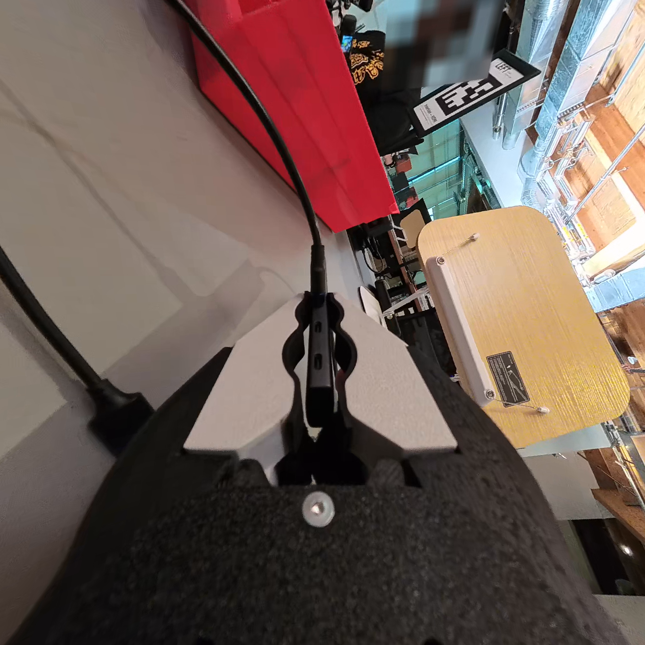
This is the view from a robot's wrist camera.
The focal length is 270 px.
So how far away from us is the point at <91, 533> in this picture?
5.0 cm
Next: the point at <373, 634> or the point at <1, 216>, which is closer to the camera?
The point at <373, 634>
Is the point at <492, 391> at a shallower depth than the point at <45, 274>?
No
